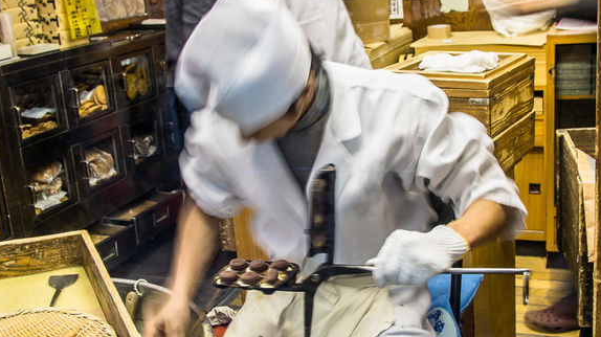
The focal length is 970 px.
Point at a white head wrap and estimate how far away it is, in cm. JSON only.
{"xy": [244, 61], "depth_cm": 188.6}
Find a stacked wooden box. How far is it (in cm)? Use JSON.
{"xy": [492, 100], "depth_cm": 240.5}
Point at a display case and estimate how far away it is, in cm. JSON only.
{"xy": [82, 131], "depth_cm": 308.4}
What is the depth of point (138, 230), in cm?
275.7
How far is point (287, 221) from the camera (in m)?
2.219
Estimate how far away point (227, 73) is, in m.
1.908
